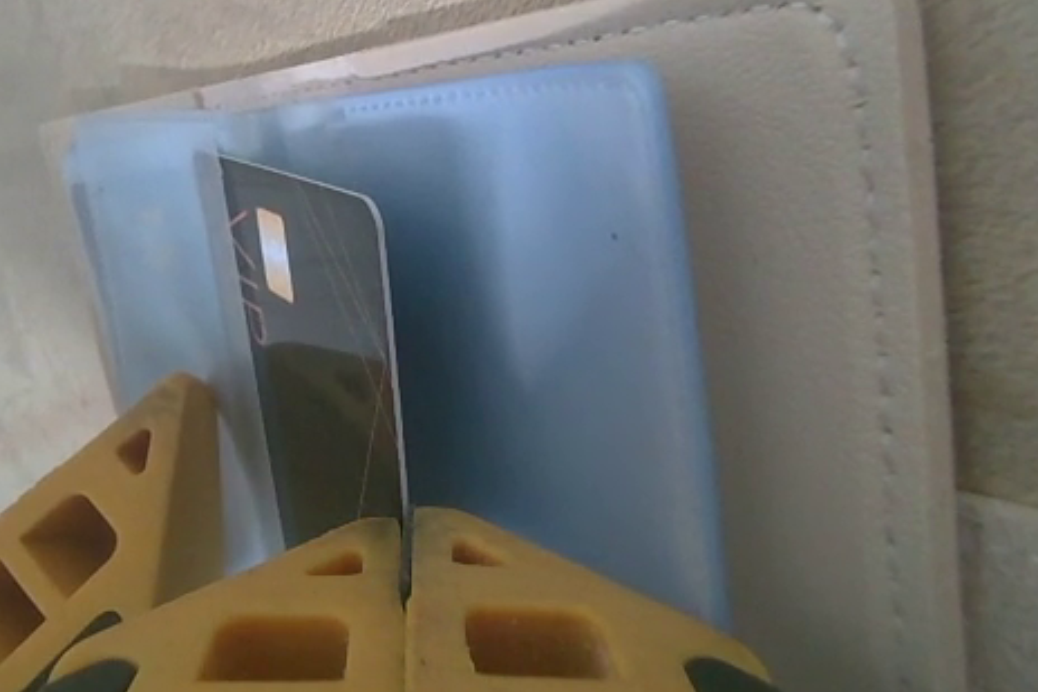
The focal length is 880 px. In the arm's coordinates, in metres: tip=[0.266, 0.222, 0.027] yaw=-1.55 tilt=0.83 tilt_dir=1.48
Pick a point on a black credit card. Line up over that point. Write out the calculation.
Black credit card: pixel (305, 346)
Going straight down, the gripper lands at: (483, 511)
Gap right in the image ≈ -0.026 m
Gap up in the image ≈ 0.013 m
Image right, in the arm's axes = (cos(yaw), sin(yaw)) = (cos(-1.55), sin(-1.55)) = (0.021, -1.000)
Image up, in the arm's axes = (-sin(yaw), cos(yaw)) = (1.000, 0.021)
Move = gap right · image right + gap up · image up = -0.026 · (0.021, -1.000) + 0.013 · (1.000, 0.021) = (0.012, 0.026) m
Target = tip + move = (0.266, 0.222) + (0.012, 0.026) = (0.278, 0.248) m
Distance to move = √(0.012² + 0.026²) = 0.029 m
Lined up already (within 0.02 m)? 0.029 ≥ 0.02, so no
